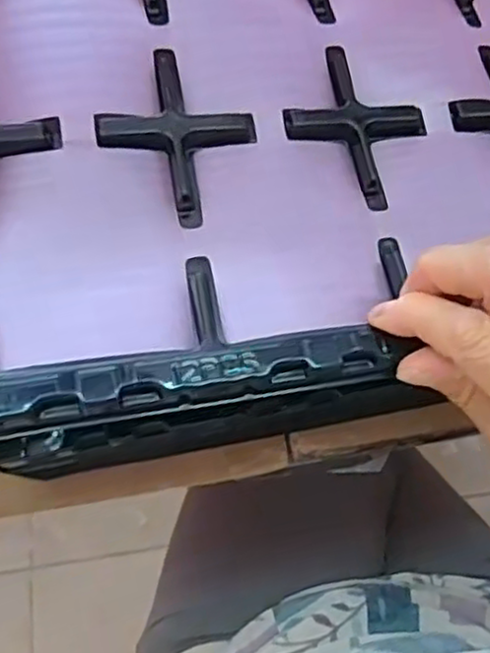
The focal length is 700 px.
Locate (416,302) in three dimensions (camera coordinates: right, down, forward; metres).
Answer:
(0.065, -0.010, 0.257)

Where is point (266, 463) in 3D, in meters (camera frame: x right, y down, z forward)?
(0.014, 0.074, 0.393)

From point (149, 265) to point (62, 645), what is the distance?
0.929 meters

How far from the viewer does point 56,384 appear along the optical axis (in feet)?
0.828

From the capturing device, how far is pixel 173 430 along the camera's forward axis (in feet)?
1.125

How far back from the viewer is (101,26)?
31.6 centimetres

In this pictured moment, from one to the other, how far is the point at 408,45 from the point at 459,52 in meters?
0.027

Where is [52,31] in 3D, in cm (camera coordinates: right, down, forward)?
(-8.3, -13.2, 31.1)

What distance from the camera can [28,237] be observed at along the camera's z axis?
0.923 ft

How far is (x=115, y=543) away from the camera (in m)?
1.088

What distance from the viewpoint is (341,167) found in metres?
0.308

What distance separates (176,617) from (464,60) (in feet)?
1.359

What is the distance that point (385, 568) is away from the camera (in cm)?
54.7

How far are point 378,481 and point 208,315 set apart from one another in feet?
1.037

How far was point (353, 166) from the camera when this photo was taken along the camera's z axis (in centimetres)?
30.9

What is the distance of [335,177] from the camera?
1.005 feet
